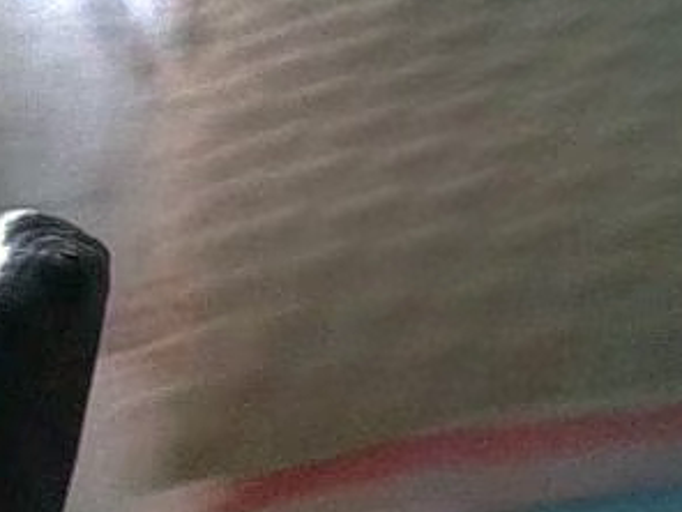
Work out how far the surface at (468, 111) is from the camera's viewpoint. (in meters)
0.220 m
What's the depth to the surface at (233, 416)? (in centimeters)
22.1 cm
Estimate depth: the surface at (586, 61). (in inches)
8.8 in
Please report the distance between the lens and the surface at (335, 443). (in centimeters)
22.5 cm
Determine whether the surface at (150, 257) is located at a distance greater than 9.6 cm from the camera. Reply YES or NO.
YES
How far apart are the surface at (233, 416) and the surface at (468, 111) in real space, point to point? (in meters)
0.090 m
